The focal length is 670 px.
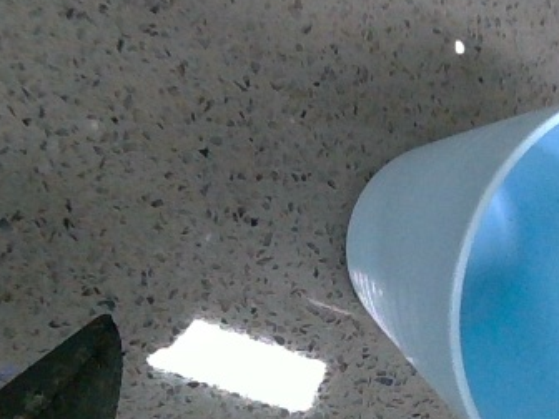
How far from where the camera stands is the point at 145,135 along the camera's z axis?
0.554ft

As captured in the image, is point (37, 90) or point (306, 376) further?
point (306, 376)

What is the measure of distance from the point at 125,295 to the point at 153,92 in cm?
5.1

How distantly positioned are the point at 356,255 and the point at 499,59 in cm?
7.7

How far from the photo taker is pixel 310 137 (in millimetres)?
180

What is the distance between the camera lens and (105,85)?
0.543 ft

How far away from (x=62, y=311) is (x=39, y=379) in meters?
0.08

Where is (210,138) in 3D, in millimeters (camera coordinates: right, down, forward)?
(-17, -18, 173)

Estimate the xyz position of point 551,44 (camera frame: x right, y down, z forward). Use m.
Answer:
(0.083, -0.051, 0.198)

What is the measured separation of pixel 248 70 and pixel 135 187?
0.04m

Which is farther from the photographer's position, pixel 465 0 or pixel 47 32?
pixel 465 0

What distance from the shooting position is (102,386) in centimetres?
9.7

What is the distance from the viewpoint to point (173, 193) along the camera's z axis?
6.75 inches

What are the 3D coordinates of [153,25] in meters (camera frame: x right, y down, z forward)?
(-0.031, -0.045, 0.168)

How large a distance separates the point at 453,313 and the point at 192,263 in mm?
86

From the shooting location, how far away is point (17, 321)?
16.4cm

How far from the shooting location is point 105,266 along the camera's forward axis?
168mm

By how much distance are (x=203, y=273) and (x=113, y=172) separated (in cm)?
3.4

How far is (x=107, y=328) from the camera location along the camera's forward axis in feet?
0.33

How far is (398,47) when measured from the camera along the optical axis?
18.5cm
